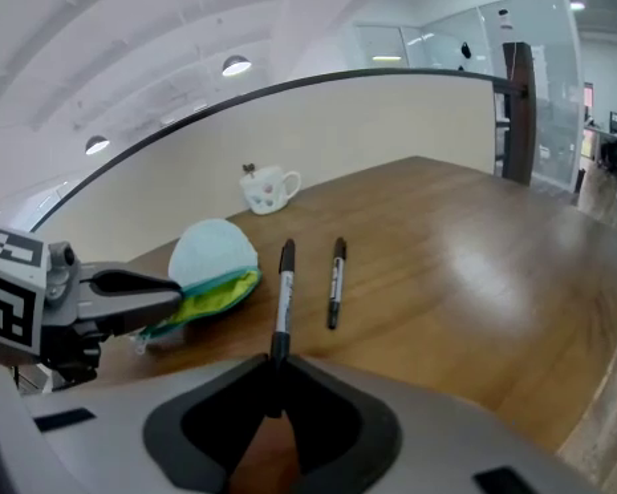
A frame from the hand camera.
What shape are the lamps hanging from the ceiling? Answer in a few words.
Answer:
Dome-shaped
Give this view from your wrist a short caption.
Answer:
Gripper holding a marker above a table
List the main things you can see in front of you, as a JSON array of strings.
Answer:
["wooden table", "marker in the gripper", "marker on the table", "pouch", "mug", "second gripper", "partition", "ceiling lamps"]
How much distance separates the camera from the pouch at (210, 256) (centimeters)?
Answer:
26.3 centimeters
